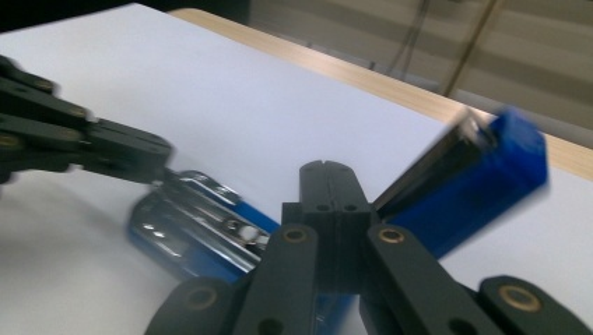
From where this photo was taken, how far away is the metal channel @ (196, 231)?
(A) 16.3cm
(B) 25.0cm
A
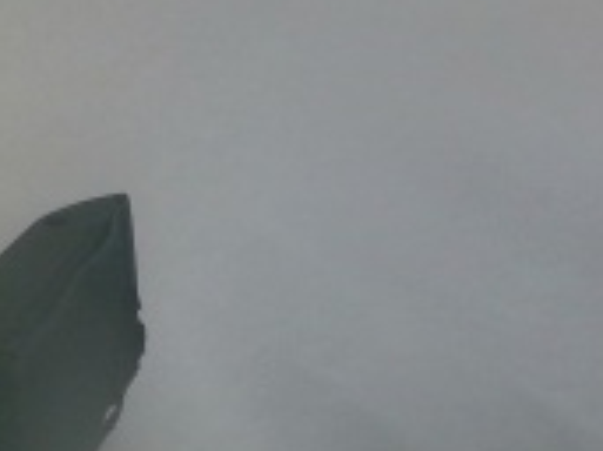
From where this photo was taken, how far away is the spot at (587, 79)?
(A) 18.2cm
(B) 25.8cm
A
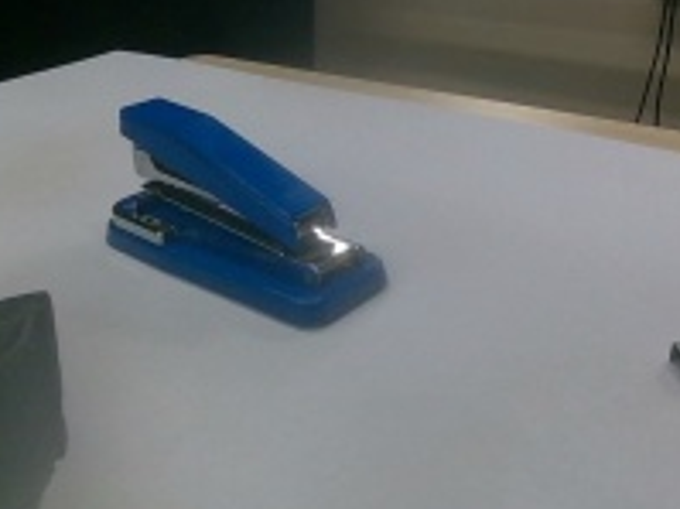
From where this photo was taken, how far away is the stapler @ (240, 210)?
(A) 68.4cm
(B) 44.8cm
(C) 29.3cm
C
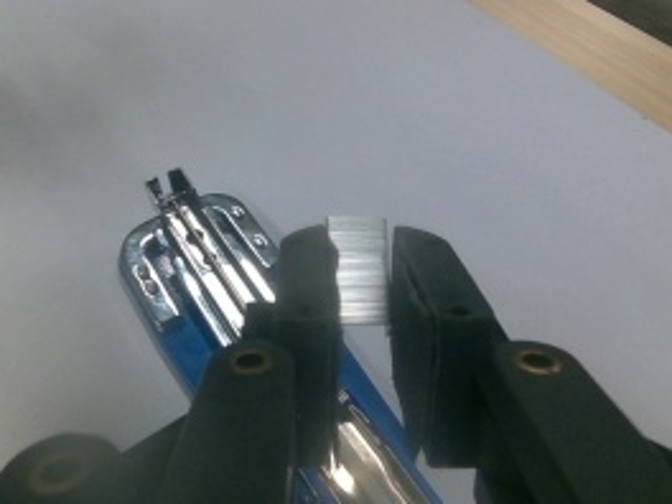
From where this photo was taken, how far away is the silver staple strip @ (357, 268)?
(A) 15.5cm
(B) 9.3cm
B
